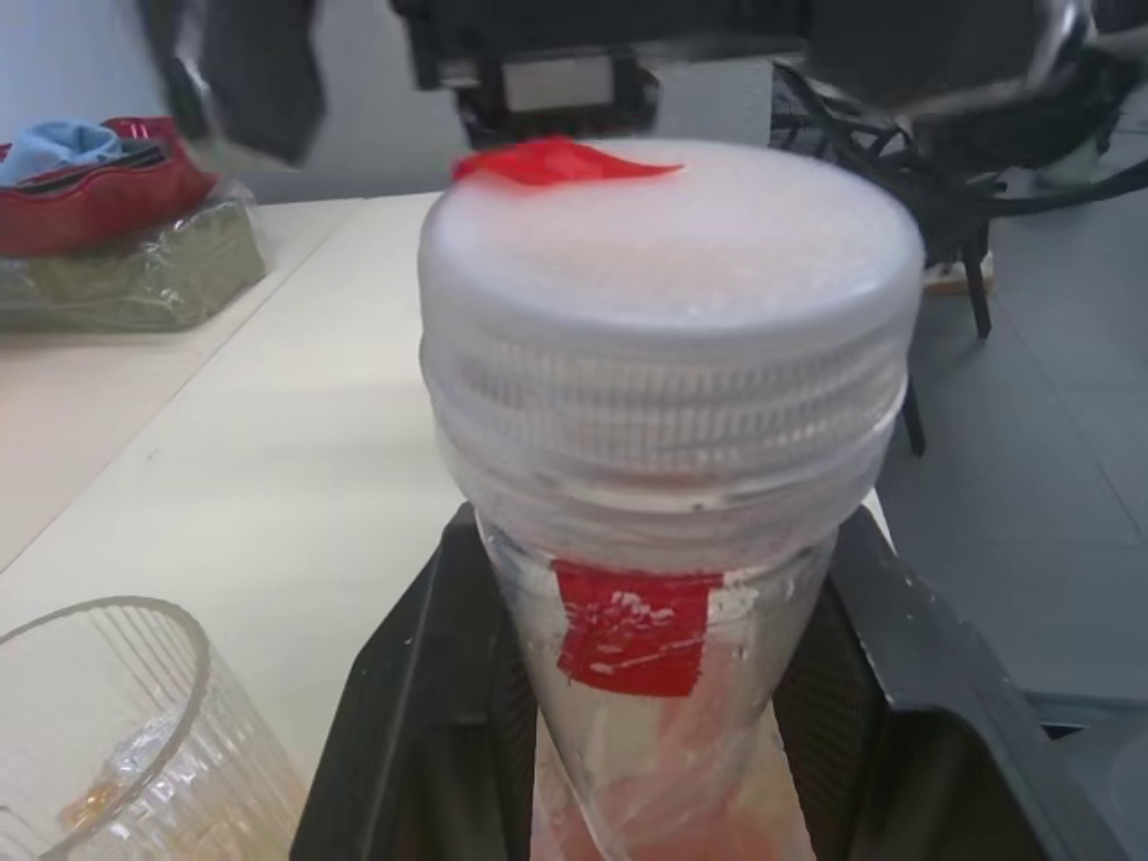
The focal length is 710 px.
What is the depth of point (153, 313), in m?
0.477
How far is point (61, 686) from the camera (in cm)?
16.4
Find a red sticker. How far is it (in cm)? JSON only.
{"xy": [635, 637], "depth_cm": 5.6}
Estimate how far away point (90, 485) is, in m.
0.359
